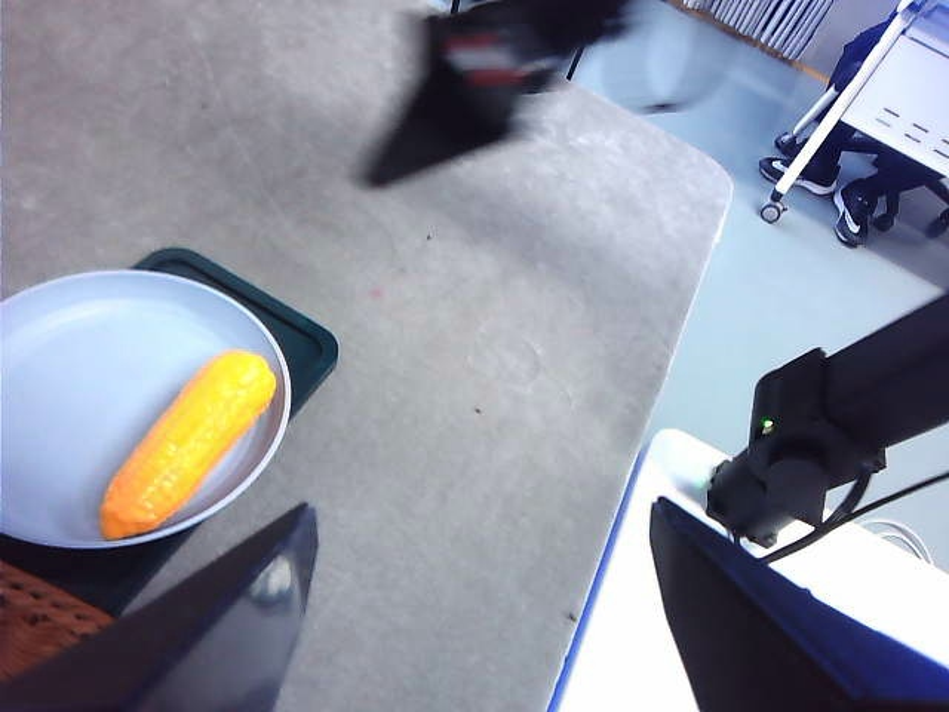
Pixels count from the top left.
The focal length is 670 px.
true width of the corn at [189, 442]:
4 centimeters
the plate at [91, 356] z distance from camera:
46 centimeters
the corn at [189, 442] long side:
14 centimeters
